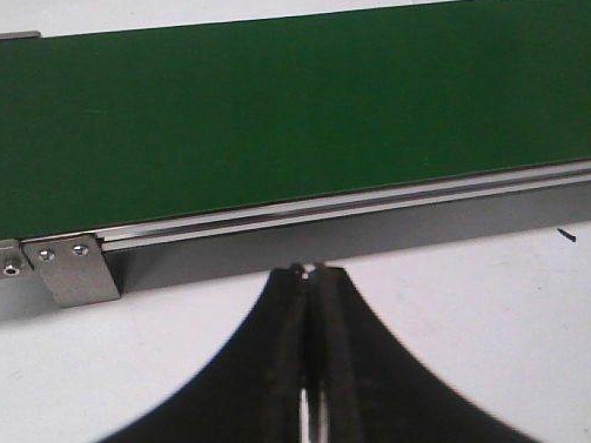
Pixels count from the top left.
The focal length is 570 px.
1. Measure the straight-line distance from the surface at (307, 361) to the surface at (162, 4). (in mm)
Around 456 mm.
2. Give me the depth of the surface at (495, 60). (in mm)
Around 363 mm.
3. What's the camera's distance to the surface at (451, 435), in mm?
Around 65 mm.
